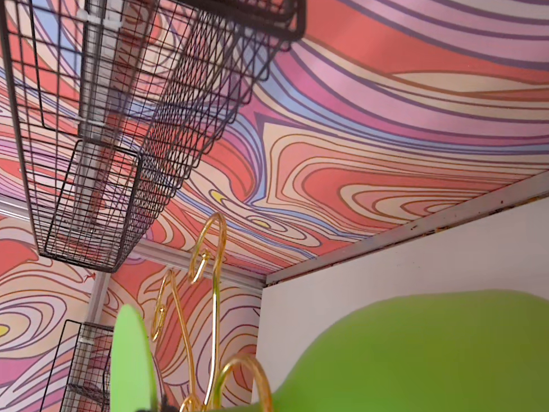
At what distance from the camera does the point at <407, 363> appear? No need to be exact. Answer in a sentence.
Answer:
The point at <407, 363> sits about 147 mm away.
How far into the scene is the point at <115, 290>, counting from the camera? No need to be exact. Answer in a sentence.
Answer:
It's roughly 801 mm from the lens.
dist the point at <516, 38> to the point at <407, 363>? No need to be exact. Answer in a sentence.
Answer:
I'd say 304 mm.
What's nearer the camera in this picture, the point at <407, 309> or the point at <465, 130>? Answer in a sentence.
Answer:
The closer one is the point at <407, 309>.
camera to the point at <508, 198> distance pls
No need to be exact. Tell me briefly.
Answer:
Maybe 518 mm.
